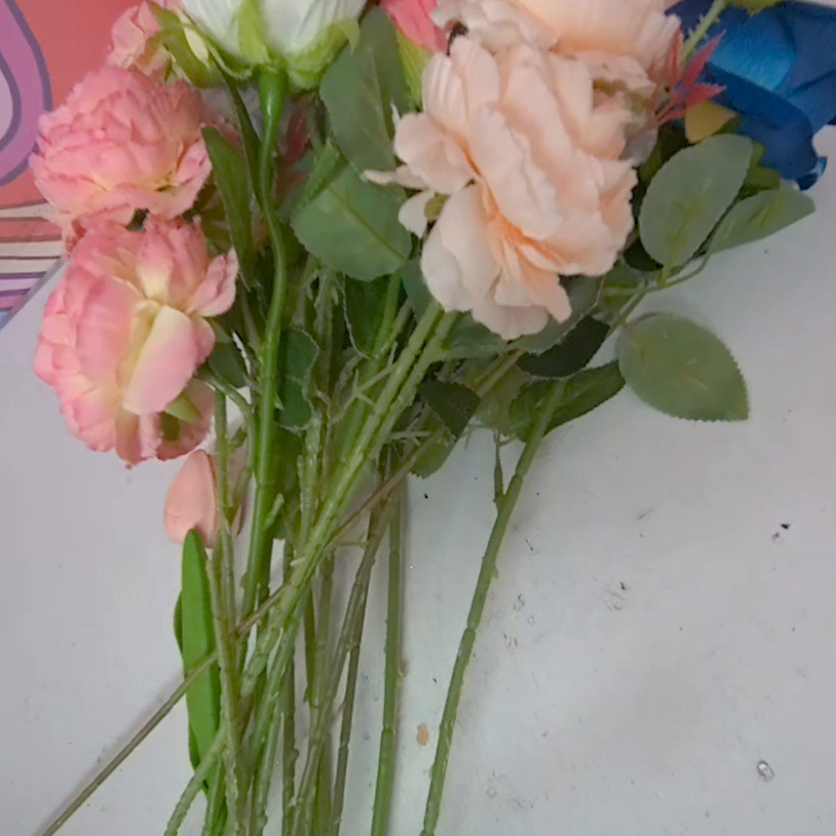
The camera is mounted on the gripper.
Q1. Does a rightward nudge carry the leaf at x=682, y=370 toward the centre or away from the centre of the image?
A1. away from the centre

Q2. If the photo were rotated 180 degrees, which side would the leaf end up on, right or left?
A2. left

